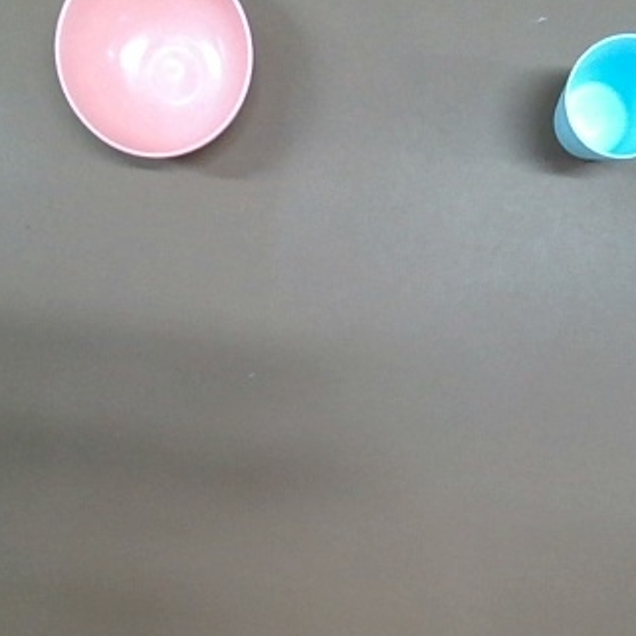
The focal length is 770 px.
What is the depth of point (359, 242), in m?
0.581
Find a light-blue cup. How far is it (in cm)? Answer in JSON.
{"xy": [625, 94], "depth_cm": 54.7}
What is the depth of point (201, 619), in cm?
64.3
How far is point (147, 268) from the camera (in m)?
0.588
